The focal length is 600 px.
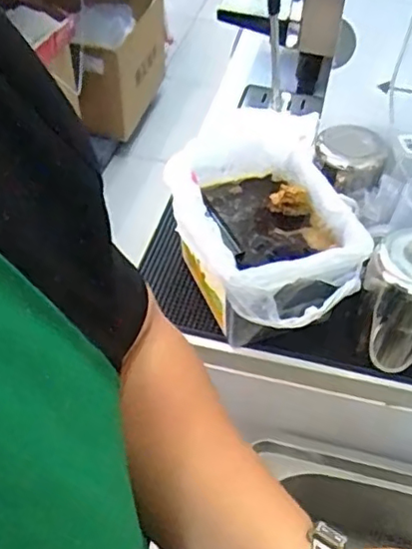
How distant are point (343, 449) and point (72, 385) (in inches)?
20.96

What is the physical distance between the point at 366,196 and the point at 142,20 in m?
2.100

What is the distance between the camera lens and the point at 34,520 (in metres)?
0.189

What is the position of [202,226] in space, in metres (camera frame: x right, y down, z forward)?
(-0.003, -0.043, 0.600)

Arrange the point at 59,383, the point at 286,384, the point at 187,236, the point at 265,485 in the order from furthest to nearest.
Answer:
the point at 286,384 > the point at 187,236 > the point at 265,485 > the point at 59,383

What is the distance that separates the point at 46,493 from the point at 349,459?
1.809ft

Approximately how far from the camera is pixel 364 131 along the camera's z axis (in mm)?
764

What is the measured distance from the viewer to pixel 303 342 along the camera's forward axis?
2.187 ft

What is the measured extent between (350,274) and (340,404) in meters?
0.160

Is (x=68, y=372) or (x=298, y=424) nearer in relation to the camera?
(x=68, y=372)

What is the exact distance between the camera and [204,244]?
580mm

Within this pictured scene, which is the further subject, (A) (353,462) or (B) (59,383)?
(A) (353,462)

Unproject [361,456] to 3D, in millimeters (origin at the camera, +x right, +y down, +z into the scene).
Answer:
(185, 219, 679)

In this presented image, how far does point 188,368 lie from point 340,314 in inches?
12.03

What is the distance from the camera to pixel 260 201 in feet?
2.272

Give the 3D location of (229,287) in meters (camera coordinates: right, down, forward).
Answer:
(0.023, 0.016, 0.557)

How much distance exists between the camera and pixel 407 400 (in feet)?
2.081

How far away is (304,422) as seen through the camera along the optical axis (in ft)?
2.246

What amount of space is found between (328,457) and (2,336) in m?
0.566

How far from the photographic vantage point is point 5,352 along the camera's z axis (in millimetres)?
199

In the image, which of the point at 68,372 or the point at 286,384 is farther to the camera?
the point at 286,384

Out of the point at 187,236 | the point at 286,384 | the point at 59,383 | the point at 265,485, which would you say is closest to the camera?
the point at 59,383

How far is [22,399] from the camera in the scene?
199 mm
